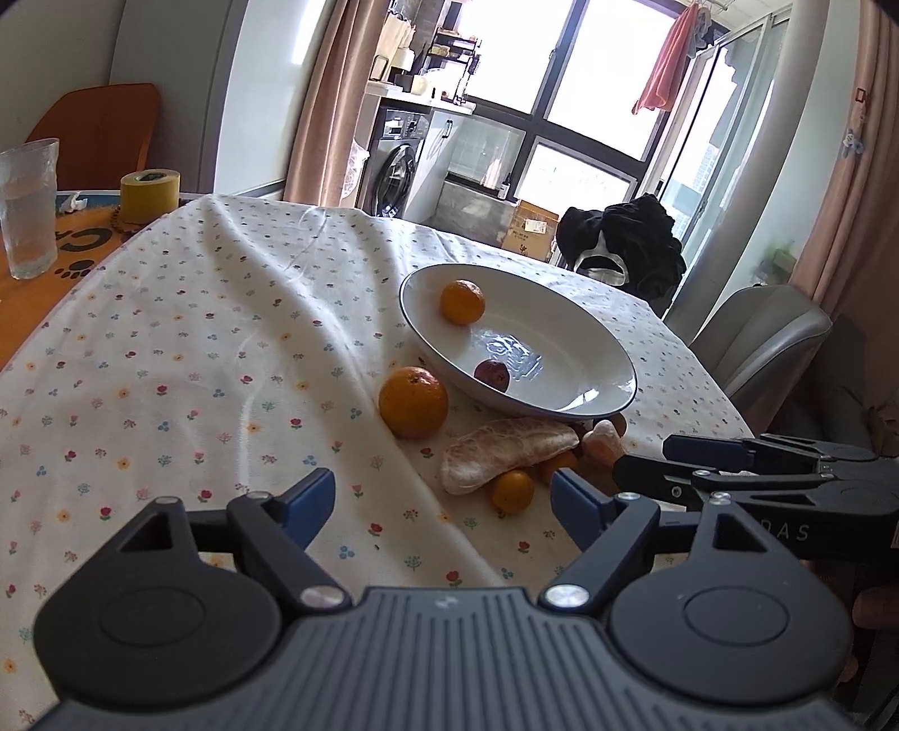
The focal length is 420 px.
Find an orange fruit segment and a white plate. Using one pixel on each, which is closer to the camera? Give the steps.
Orange fruit segment: at (413, 402), depth ~ 24.2 cm
White plate: at (569, 369), depth ~ 37.3 cm
Comparison: 24.2 < 37.3
Closer: orange fruit segment
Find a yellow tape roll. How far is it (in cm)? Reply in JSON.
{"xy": [148, 191], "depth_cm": 36.3}
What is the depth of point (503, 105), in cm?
242.1
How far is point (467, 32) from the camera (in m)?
2.192
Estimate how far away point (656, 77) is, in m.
1.520
